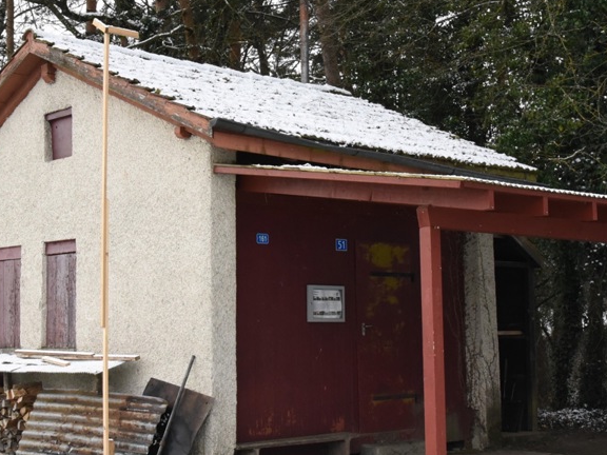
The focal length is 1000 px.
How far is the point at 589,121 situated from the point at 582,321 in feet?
17.3

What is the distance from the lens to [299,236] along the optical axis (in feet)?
32.4

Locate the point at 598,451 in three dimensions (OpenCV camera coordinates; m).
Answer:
(3.15, 2.39, 10.69)

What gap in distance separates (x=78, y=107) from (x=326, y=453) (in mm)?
4515

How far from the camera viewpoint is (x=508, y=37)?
14.2 m

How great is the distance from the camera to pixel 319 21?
54.5 ft

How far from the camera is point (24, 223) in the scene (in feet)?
38.1

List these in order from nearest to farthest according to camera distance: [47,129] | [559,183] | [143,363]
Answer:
[143,363]
[47,129]
[559,183]

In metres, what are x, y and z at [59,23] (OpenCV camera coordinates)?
(-4.73, -3.95, 19.30)

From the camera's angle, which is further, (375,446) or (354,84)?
(354,84)

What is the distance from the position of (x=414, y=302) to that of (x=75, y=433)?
12.6ft

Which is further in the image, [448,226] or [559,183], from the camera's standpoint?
[559,183]

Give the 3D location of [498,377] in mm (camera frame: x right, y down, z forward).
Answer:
(2270, 1744, 11615)

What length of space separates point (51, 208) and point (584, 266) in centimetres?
879

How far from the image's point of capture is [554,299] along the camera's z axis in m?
18.2

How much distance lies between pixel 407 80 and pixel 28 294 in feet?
25.0

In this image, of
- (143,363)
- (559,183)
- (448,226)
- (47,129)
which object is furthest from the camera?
(559,183)

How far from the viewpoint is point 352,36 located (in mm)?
16800

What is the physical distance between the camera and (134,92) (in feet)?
30.8

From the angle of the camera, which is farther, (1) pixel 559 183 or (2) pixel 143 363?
(1) pixel 559 183

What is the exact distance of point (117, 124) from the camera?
1011 centimetres

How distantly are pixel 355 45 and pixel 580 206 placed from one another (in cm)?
882

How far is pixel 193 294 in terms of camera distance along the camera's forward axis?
29.7 ft
